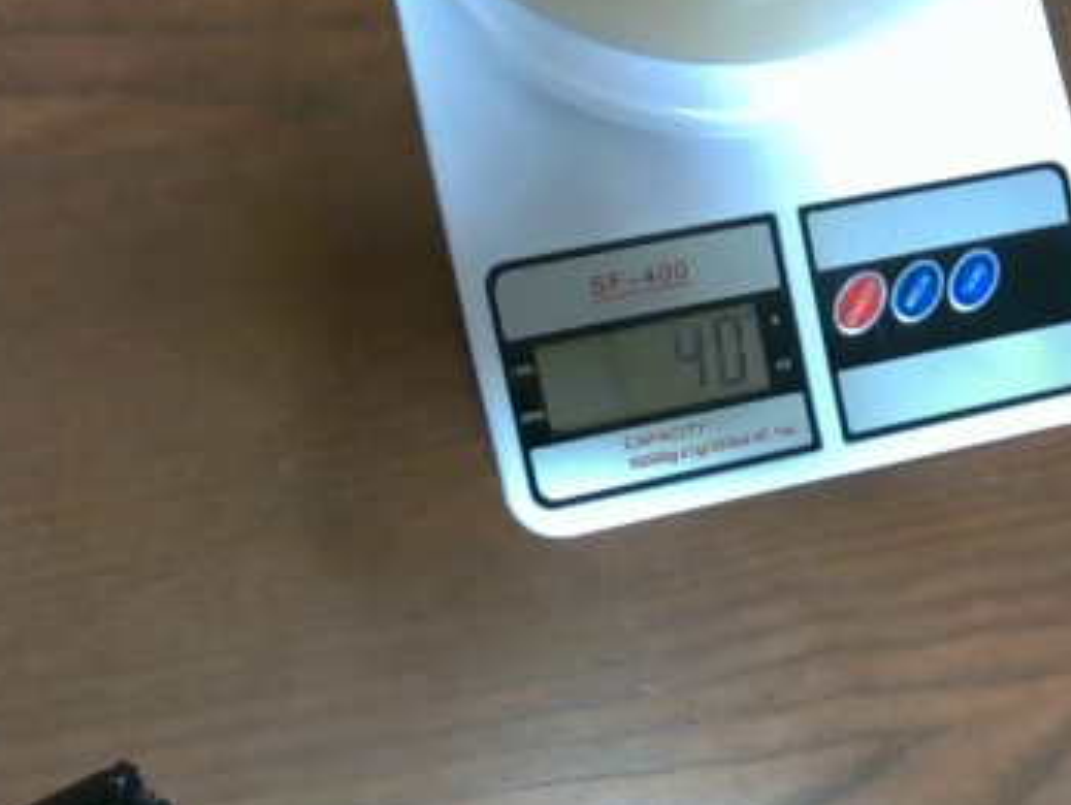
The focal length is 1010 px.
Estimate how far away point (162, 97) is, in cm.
23.7
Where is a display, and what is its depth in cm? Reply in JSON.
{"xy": [673, 363], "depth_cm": 22.6}
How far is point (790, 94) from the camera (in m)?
0.226
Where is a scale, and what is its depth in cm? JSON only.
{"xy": [778, 258], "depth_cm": 23.0}
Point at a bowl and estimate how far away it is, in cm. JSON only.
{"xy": [667, 4], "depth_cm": 16.3}
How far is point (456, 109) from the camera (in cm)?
22.0
